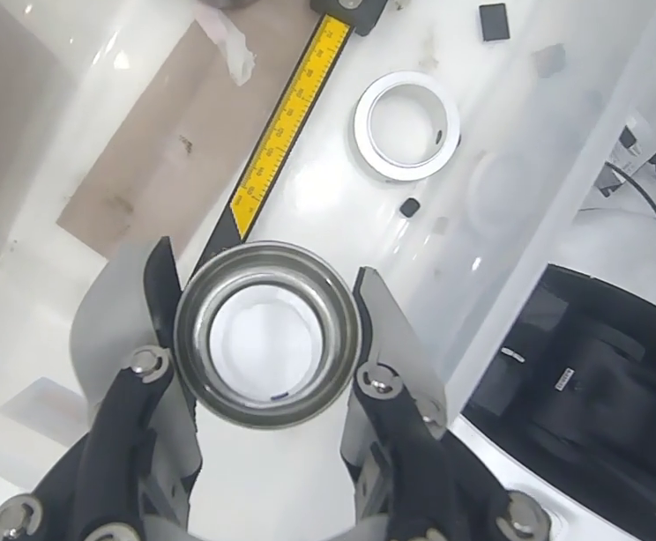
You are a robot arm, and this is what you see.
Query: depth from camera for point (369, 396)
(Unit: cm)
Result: 9.4 centimetres
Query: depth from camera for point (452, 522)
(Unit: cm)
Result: 7.0 centimetres
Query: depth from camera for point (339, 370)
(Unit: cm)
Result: 10.9 centimetres
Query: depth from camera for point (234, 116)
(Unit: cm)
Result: 19.8 centimetres
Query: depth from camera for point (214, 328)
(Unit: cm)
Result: 10.4 centimetres
